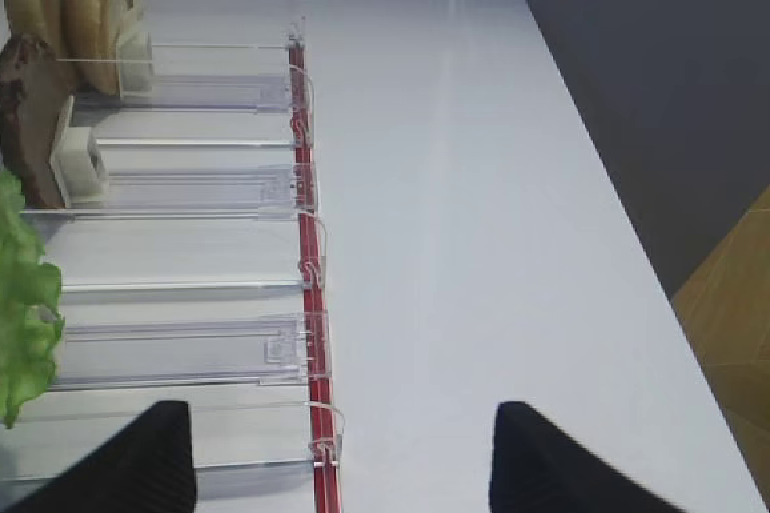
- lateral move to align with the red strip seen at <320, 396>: 12 millimeters to the left
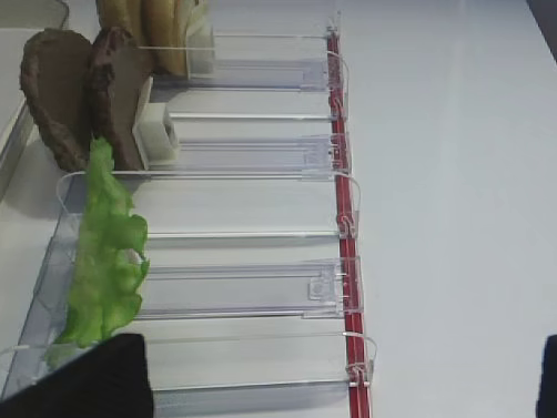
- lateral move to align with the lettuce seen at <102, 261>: 113 millimeters to the left
